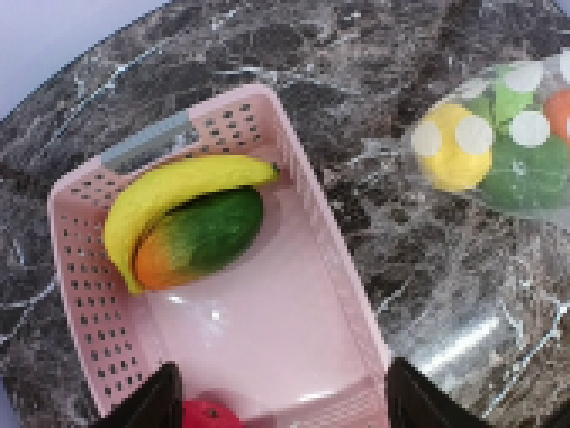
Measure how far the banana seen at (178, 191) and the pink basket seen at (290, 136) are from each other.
Approximately 0.09 m
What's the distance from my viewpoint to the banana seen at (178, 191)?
Approximately 0.22 m
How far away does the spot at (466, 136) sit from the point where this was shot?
Approximately 0.20 m
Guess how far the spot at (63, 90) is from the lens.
Approximately 0.34 m
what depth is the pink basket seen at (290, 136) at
Approximately 0.20 m
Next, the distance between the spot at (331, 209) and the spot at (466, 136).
Approximately 0.13 m
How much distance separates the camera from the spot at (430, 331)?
Approximately 0.24 m
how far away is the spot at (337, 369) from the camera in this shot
Approximately 0.24 m
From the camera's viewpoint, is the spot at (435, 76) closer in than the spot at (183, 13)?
Yes
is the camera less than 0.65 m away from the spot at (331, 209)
Yes
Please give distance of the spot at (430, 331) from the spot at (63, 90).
Approximately 0.54 m
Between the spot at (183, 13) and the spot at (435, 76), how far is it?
Approximately 0.34 m
